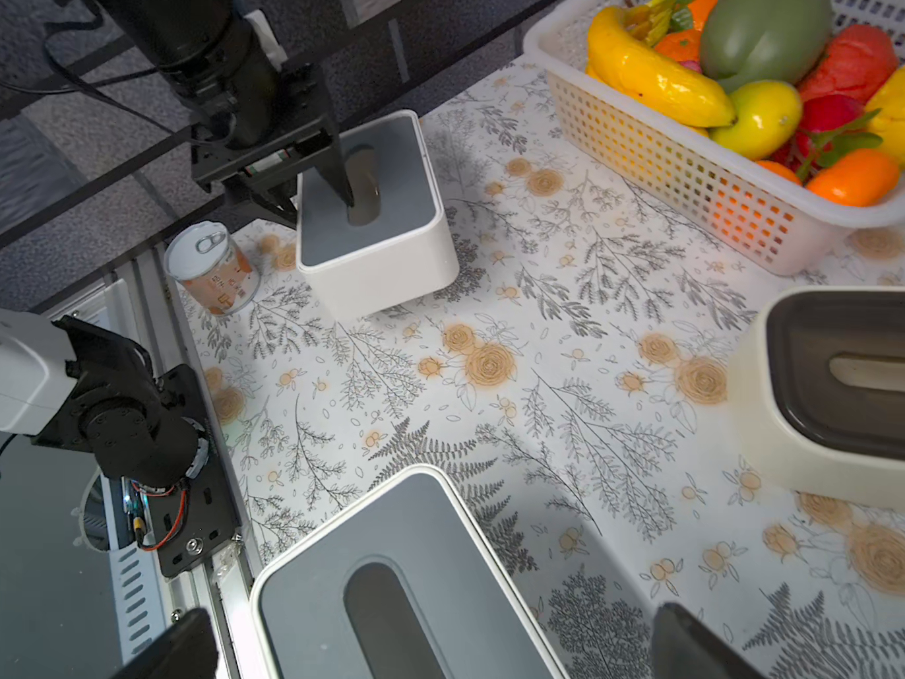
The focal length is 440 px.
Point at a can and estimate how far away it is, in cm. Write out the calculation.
Location: (205, 260)
Endpoints: (186, 288), (239, 249)
Size in pixels = √((239 − 186)² + (288 − 249)²) = 66 px
True size ≈ 6.8 cm
Depth = focal length × true size / size in pixels = 440 × 6.8 / 66 = 45.3 cm
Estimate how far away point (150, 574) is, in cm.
38.4
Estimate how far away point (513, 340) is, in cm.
41.0
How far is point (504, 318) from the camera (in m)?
0.422
